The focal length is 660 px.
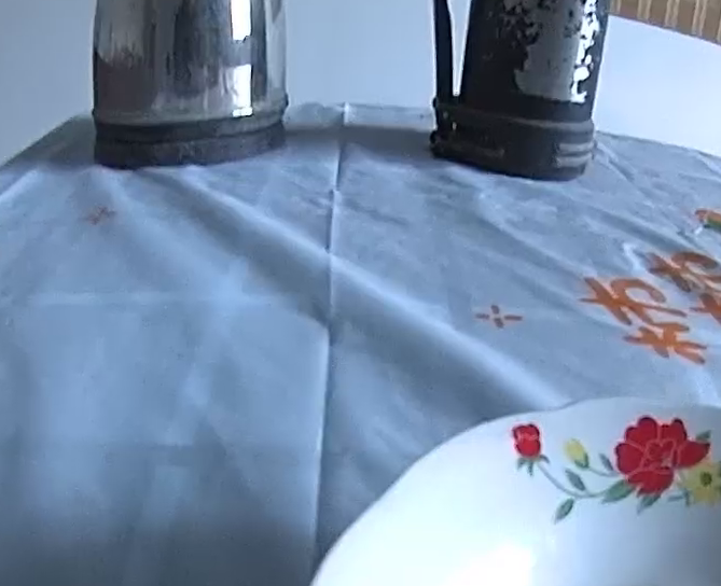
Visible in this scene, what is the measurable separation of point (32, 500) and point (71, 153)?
0.41 meters

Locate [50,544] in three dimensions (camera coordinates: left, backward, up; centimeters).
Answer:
(9.1, -16.6, -6.8)

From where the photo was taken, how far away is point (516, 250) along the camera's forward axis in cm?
36.1

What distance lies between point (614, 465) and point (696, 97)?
1.88 m

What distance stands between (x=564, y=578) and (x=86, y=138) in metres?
0.56

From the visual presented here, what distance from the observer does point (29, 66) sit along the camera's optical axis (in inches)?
66.30

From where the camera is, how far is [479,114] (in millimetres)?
488

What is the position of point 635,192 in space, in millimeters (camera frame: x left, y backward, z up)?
(-220, -504, 91)

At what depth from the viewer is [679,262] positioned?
377 mm

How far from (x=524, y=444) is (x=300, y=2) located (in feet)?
5.55

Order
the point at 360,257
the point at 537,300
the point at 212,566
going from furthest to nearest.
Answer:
the point at 360,257
the point at 537,300
the point at 212,566

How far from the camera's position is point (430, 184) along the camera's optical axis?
45.1cm

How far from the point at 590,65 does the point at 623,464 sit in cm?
39.8

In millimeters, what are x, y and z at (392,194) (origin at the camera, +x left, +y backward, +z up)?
(-21, -430, 65)

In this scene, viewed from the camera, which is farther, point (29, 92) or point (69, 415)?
point (29, 92)

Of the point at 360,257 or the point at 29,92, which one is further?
the point at 29,92

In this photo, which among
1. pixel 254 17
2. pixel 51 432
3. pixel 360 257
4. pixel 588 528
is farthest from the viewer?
pixel 254 17

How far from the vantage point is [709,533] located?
0.14 metres

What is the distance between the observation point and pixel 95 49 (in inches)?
18.65

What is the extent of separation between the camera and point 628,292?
330 millimetres

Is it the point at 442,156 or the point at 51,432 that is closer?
the point at 51,432

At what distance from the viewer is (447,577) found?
12.3 centimetres

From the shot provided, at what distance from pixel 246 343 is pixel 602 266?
20.7 centimetres
